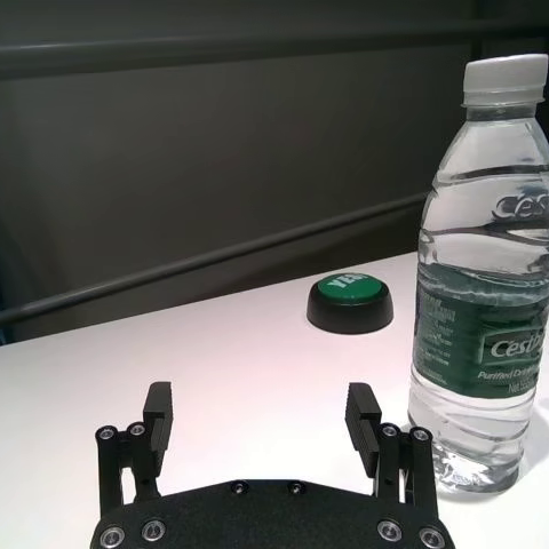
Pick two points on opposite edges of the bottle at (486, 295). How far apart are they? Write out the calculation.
Actual span ≈ 23.3 cm
Edge pixels: (474, 491), (502, 57)
Apparent span = √((502 - 474)² + (491 - 57)²) = 435 px
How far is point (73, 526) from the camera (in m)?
0.265
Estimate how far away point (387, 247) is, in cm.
105.0
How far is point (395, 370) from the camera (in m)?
0.375
